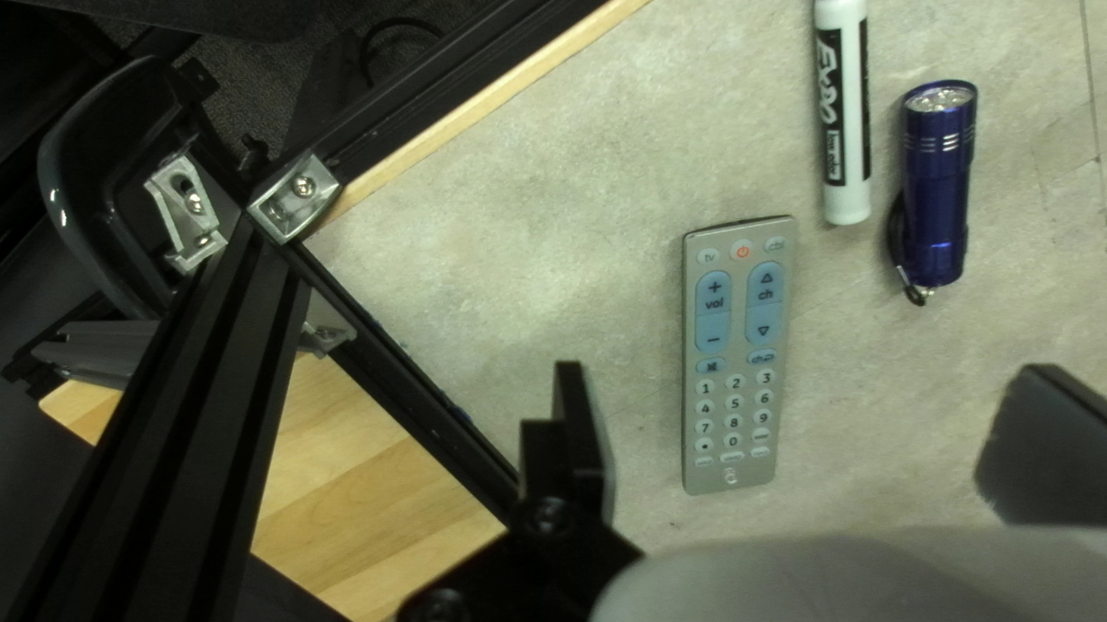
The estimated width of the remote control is 5cm.
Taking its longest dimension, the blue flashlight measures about 10cm.
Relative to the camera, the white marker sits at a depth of 28cm.
